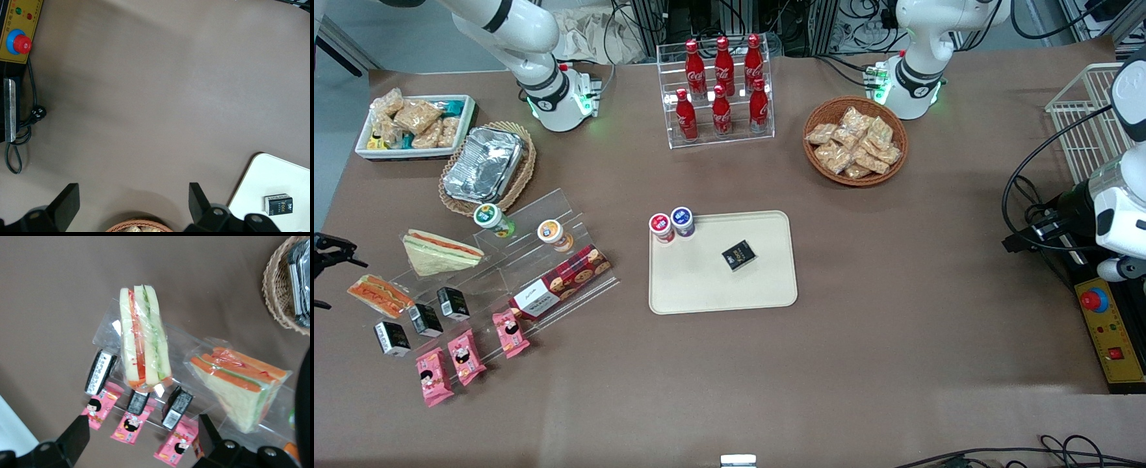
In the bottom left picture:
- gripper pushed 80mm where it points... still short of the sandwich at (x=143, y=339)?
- nope
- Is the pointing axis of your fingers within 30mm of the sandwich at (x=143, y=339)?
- nope
